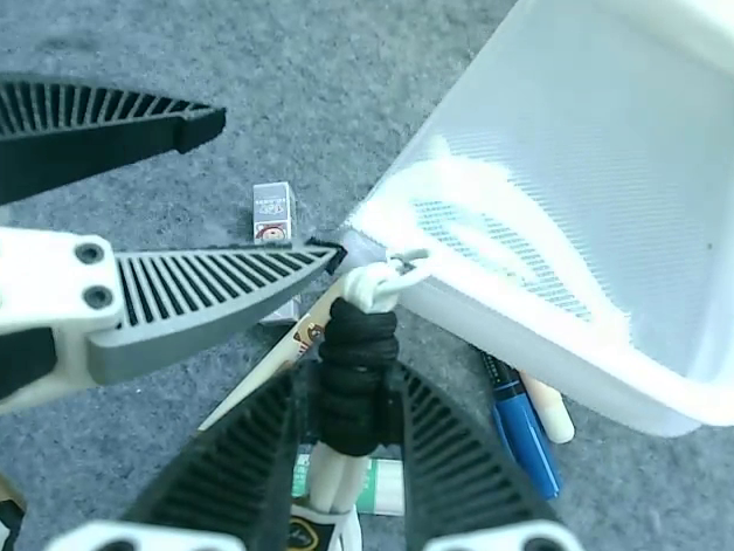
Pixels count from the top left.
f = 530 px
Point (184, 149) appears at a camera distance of 6.4in.
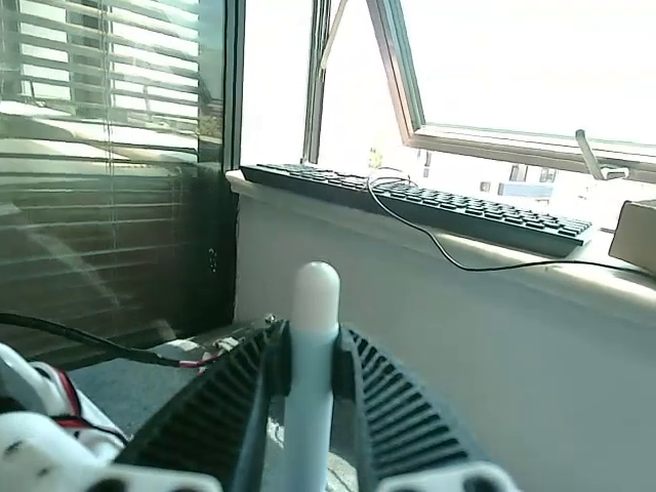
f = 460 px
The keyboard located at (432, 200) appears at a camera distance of 19.7in.
